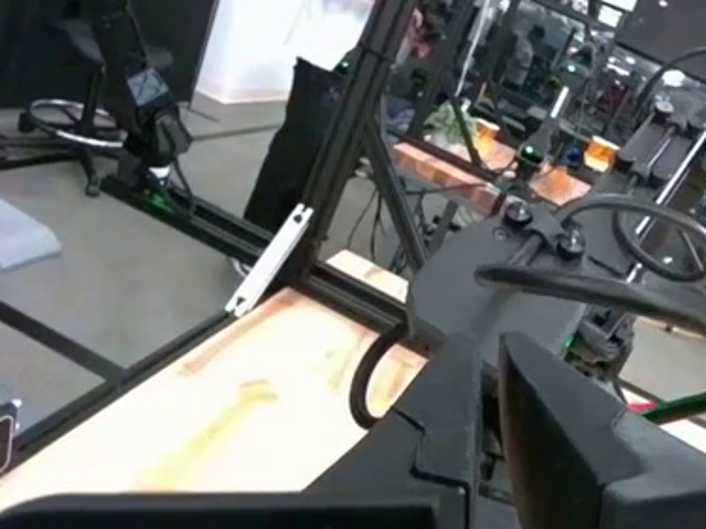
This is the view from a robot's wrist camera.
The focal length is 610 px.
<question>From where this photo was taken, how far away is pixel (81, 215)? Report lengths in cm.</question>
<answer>Around 253.1 cm</answer>
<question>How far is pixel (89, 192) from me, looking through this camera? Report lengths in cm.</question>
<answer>Around 272.1 cm</answer>
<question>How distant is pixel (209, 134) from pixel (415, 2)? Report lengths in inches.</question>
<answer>Around 133.8 in</answer>
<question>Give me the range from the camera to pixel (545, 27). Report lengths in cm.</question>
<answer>Around 343.1 cm</answer>
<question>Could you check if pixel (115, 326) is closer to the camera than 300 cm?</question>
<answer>Yes</answer>
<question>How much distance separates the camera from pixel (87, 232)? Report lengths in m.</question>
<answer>Around 2.440 m</answer>
